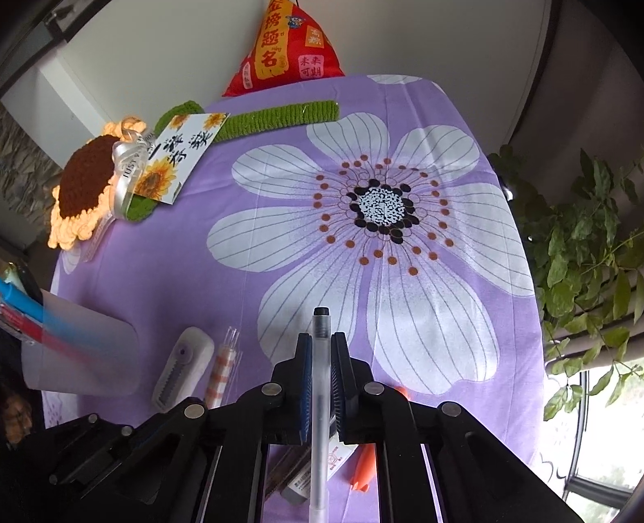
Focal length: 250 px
sensor-to-point (x=153, y=296) distance (cm) ... 18
point (x=225, y=305) distance from lens (cm) ... 16
point (x=380, y=416) camera range (cm) ... 7
estimated depth of point (x=434, y=298) (cm) ... 14
distance camera to point (x=158, y=363) (cm) ... 15
range to point (x=405, y=95) (cm) ... 23
distance between point (x=445, y=101) and point (x=225, y=305) (cm) ... 30
